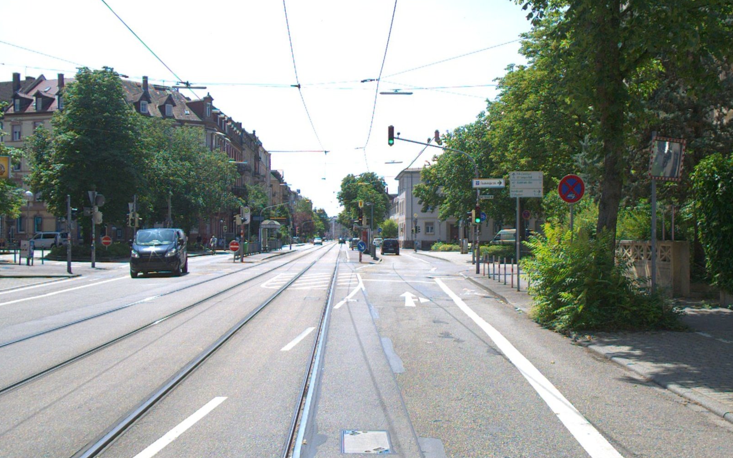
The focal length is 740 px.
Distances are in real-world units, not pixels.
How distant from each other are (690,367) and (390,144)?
25771 mm

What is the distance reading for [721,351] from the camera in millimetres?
10231

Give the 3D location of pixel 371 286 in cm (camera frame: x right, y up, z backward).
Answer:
(16, -180, -2456)

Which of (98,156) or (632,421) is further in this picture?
(98,156)

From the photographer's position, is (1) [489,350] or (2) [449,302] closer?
(1) [489,350]

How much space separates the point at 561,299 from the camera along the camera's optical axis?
46.9ft

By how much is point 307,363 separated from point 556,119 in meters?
32.9

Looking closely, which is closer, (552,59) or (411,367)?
(411,367)

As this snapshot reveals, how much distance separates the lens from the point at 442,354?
32.4 feet

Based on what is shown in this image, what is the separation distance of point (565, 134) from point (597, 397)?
111ft

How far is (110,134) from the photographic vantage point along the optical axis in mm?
55493

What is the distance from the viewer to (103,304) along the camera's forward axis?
18044 mm

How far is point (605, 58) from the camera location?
13.4 metres

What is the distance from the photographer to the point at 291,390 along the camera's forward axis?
24.3 ft

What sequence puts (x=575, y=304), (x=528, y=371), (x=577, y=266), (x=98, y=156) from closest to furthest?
(x=528, y=371), (x=575, y=304), (x=577, y=266), (x=98, y=156)

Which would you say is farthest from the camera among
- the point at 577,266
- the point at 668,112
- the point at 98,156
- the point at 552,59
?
the point at 98,156

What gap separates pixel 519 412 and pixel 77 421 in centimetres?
383

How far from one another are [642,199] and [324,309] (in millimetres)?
10618

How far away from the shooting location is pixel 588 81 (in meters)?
13.8

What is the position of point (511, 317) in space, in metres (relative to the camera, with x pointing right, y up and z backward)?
(3.08, -1.79, -15.63)

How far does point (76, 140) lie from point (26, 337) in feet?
142

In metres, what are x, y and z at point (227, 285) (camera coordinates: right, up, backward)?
(-4.51, -1.75, -24.29)

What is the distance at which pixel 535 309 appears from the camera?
640 inches
